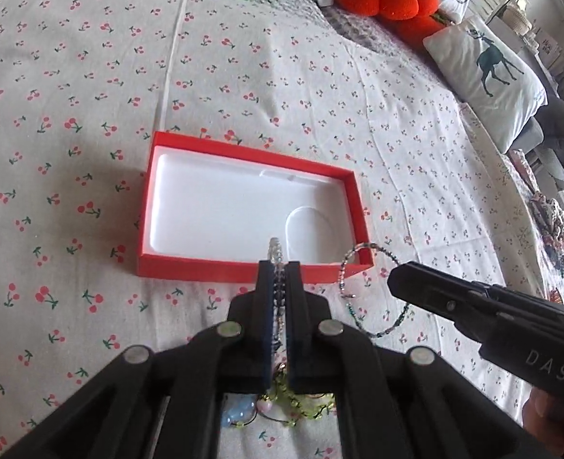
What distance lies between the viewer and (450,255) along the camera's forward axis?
37.7cm

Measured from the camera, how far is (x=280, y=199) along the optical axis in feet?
0.801

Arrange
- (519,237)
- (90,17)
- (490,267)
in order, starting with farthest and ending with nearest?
(519,237), (490,267), (90,17)

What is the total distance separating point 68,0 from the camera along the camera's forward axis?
208 millimetres

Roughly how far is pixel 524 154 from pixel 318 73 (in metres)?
0.919

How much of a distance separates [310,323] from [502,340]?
7.5 cm

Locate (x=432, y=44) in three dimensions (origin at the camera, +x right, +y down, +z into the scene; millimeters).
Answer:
(434, -508, 644)

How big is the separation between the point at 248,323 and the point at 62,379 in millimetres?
161

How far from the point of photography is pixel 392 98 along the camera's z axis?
461 millimetres

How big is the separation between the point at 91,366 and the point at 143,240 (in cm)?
9.8

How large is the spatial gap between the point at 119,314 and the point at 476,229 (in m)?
0.516

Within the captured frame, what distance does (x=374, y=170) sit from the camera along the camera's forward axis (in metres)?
0.374

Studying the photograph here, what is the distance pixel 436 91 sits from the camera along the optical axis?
0.516 meters

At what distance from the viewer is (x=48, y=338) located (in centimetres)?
14.3

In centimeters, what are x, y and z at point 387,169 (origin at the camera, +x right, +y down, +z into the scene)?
(14.7, -8.1, 39.0)

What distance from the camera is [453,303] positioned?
0.392 feet

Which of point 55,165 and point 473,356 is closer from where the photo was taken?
point 55,165

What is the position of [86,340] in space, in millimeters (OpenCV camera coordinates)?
(-129, 78, 158)

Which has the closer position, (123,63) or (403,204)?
(123,63)

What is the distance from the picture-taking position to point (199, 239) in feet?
0.653

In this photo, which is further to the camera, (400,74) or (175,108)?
(400,74)

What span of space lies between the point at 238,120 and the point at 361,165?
16.8cm

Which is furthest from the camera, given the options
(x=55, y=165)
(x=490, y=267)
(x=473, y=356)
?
(x=490, y=267)
